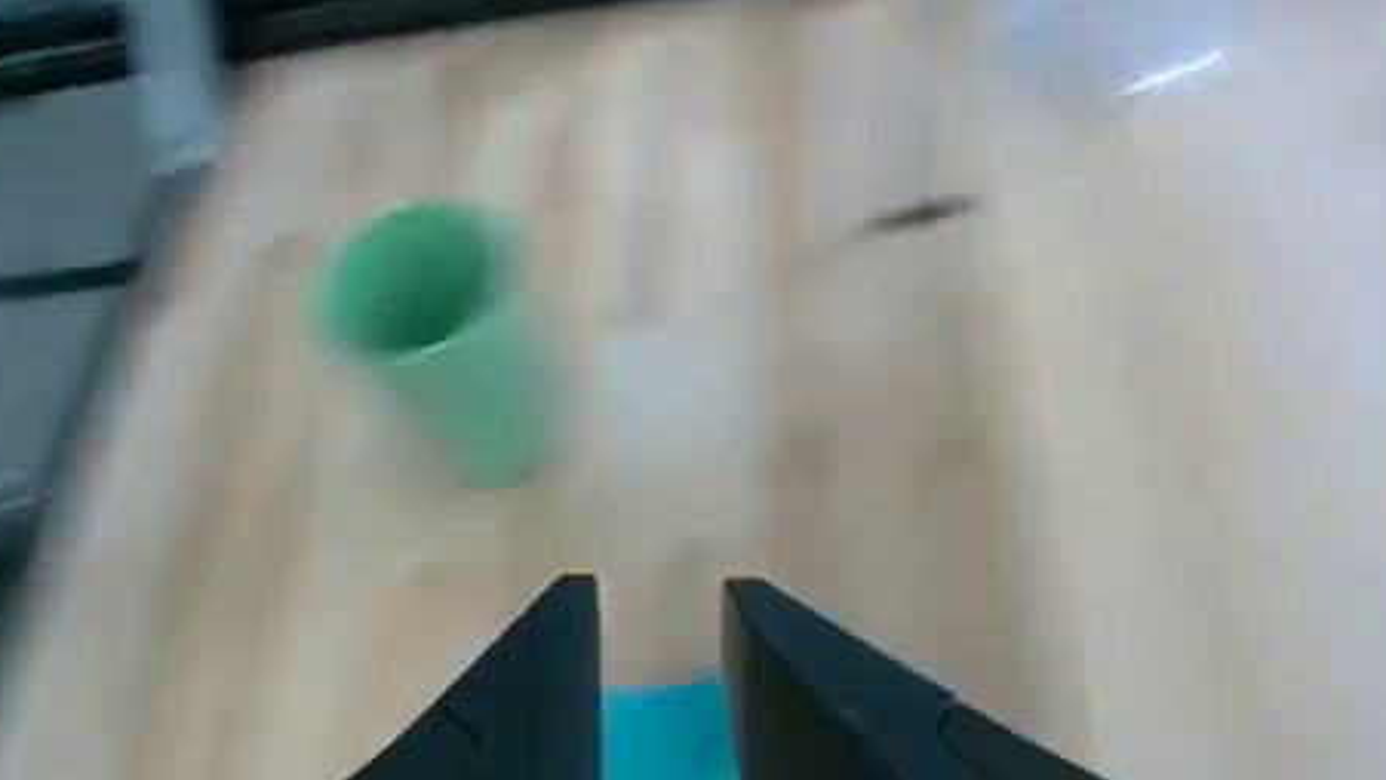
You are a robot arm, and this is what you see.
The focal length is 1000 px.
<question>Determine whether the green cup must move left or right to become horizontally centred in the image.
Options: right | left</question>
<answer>right</answer>
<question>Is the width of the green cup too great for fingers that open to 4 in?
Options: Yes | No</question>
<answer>No</answer>
